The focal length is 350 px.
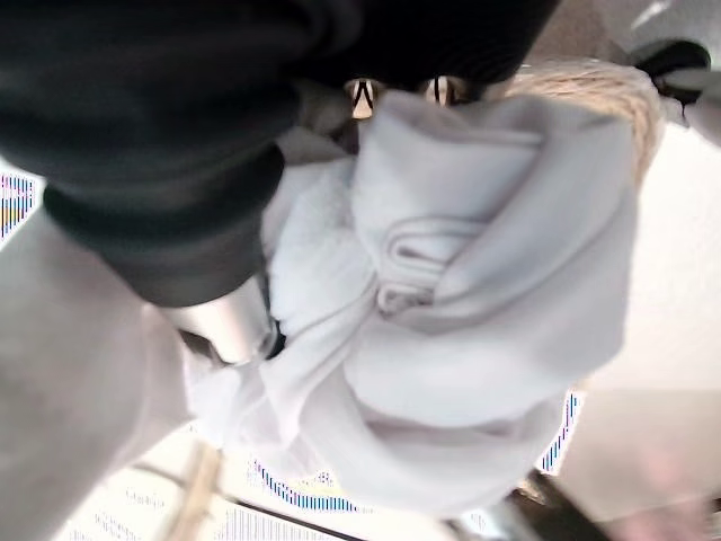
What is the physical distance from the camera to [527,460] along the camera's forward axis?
0.315 feet

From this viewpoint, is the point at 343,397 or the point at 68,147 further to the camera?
the point at 343,397

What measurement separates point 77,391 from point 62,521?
31 mm

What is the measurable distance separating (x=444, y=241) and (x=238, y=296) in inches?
1.80

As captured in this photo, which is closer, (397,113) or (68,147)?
(68,147)

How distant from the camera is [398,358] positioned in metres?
0.07

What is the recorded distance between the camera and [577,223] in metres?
0.07

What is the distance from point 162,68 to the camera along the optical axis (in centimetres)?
4.5

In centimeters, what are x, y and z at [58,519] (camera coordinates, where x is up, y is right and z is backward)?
(-5.3, -6.5, -8.0)

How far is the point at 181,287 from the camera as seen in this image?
0.08 meters

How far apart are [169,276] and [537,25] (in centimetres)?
9.2

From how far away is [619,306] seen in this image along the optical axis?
7.4 centimetres

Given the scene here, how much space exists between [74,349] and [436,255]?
0.269 feet

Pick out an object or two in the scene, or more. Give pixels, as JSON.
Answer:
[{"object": "cloth", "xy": [452, 303]}]

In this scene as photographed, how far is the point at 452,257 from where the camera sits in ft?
0.23

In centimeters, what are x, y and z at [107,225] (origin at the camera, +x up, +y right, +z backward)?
(1.1, -4.2, -6.3)

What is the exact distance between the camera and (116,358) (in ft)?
0.29
